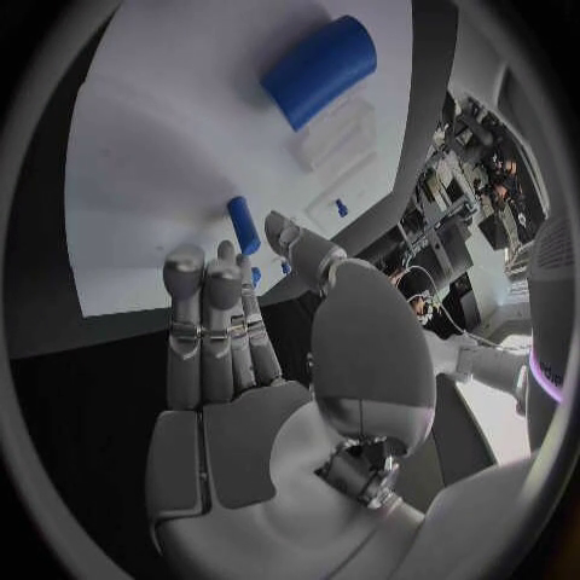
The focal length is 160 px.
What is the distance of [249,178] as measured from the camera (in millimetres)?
122

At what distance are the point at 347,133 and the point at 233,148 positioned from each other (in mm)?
106

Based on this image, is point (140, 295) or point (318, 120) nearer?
point (318, 120)

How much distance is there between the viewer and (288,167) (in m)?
0.132

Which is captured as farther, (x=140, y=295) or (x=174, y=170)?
(x=140, y=295)

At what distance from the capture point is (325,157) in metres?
0.138

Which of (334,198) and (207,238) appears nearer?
(207,238)

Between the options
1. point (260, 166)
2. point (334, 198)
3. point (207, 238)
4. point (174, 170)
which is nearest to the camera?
point (174, 170)

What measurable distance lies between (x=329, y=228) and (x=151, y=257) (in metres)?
0.279

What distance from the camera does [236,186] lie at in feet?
0.400

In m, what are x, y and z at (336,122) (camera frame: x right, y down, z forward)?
(0.044, -0.115, 0.107)

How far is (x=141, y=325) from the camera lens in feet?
0.756

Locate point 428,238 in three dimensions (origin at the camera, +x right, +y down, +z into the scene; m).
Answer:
(1.045, -0.296, 0.891)

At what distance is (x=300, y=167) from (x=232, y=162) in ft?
0.219

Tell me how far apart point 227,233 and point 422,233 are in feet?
4.453

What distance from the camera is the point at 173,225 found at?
0.115m

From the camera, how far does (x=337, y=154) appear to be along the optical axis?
139 mm

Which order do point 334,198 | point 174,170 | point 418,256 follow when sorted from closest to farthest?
1. point 174,170
2. point 334,198
3. point 418,256

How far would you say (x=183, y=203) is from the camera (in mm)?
106

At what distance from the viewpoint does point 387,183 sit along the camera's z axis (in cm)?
23.5

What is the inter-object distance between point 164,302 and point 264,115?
0.236m

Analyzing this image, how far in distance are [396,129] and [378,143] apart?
0.030 meters

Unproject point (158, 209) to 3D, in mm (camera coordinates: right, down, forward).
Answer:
(-96, -48, 95)
